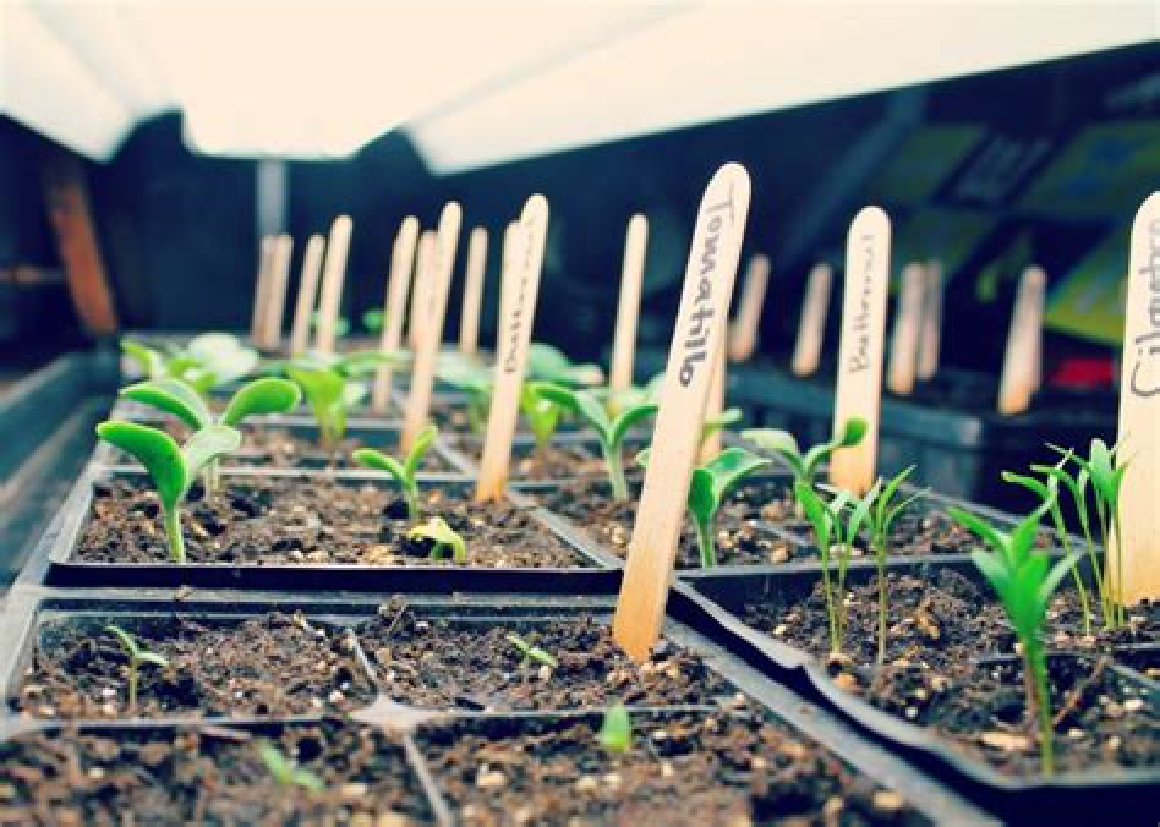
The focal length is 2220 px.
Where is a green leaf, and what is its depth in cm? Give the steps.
Location: (172, 400)
Edge pixels: (130, 385), (211, 414)
Size in the image = √((211 − 130)² + (414 − 385)²) = 86 px
Actual size ≈ 2.1 cm
Depth = focal length × actual size / size in the image = 2220 × 2.1 / 86 = 54.2 cm
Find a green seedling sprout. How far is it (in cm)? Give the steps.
Location: (1024, 603)
Edge pixels: (1009, 534), (1053, 771)
Size in the image = √((1053 − 1009)² + (771 − 534)²) = 241 px
Actual size ≈ 4.1 cm
Depth = focal length × actual size / size in the image = 2220 × 4.1 / 241 = 37.8 cm
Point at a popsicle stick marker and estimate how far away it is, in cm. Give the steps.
Location: (681, 409)
Edge pixels: (632, 654), (735, 165)
Size in the image = √((735 − 632)² + (654 − 165)²) = 500 px
Actual size ≈ 9.9 cm
Depth = focal length × actual size / size in the image = 2220 × 9.9 / 500 = 44.0 cm
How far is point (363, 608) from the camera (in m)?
0.463
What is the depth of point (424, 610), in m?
0.465
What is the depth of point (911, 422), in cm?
65.0
